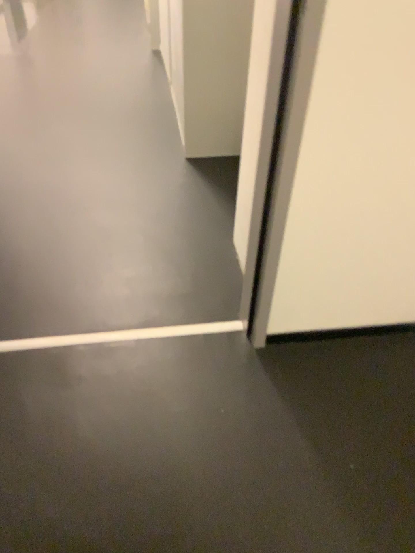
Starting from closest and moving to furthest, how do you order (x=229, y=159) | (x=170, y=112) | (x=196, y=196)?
(x=196, y=196), (x=229, y=159), (x=170, y=112)

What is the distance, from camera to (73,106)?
2.98m

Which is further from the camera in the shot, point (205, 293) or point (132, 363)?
point (205, 293)

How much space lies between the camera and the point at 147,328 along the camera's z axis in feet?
4.90

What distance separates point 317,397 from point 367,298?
13.4 inches

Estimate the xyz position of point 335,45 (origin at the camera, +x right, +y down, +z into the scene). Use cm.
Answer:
(25, -44, 88)

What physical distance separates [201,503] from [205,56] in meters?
1.87

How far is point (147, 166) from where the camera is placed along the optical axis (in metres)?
2.36

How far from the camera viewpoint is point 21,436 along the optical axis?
3.95ft

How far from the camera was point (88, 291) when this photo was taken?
5.32 ft

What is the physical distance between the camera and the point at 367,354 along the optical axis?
144cm

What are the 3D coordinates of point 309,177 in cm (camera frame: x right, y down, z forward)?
(24, -22, 108)

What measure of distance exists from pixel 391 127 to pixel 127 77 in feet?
9.39

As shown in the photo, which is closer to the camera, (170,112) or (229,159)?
(229,159)

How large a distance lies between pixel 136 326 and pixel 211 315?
0.26 meters

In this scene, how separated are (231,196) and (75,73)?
6.83ft

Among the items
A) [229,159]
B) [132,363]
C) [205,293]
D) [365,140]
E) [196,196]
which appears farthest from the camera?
[229,159]

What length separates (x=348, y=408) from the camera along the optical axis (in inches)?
50.7

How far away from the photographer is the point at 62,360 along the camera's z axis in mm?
1387

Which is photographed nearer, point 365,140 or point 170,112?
point 365,140

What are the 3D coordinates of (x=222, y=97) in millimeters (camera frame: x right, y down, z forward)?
(80, -865, 2256)

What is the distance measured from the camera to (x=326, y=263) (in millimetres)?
1270

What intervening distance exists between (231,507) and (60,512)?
40 centimetres
